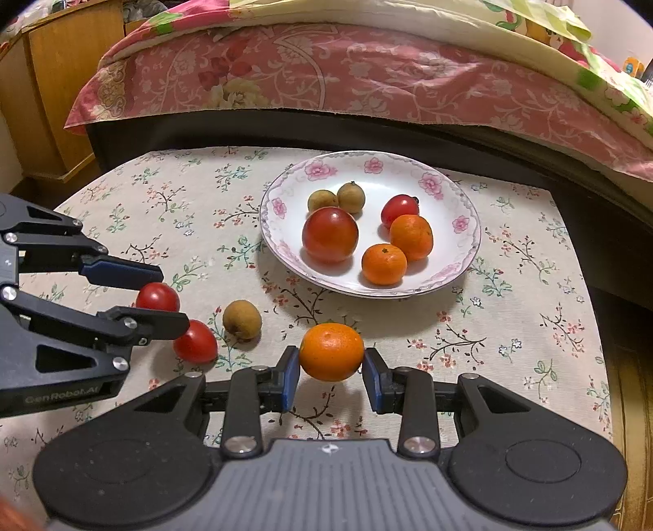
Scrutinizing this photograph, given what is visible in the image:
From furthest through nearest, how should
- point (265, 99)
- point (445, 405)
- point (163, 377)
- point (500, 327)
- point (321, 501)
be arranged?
point (265, 99) > point (500, 327) > point (163, 377) > point (445, 405) > point (321, 501)

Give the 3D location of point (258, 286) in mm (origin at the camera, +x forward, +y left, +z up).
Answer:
(235, 56, -3)

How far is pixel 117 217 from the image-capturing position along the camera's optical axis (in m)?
0.288

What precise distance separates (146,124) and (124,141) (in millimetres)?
74

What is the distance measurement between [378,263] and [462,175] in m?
0.204

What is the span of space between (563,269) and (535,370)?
0.128 meters

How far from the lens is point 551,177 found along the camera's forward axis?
11.53 inches

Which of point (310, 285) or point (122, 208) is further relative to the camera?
point (122, 208)

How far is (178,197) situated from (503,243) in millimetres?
350

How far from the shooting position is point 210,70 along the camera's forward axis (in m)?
0.306

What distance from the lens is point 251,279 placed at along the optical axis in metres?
0.239

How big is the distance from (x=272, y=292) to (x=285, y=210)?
0.255 ft

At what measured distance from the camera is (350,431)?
0.555ft

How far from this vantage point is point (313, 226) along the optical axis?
0.219 m

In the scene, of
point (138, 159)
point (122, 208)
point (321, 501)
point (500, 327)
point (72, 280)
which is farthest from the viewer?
point (138, 159)

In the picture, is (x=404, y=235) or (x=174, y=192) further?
(x=174, y=192)

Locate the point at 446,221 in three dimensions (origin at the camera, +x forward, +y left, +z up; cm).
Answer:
(25.9, -10.6, 5.7)

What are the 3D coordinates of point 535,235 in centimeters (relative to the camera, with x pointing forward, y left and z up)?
(27.1, -22.1, 5.2)

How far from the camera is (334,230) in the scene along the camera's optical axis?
0.702 ft

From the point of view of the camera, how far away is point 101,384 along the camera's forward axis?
0.292 ft

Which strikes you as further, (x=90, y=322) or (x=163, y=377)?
(x=163, y=377)

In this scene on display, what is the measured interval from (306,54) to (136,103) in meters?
0.292

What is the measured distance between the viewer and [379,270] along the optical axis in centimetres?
21.1
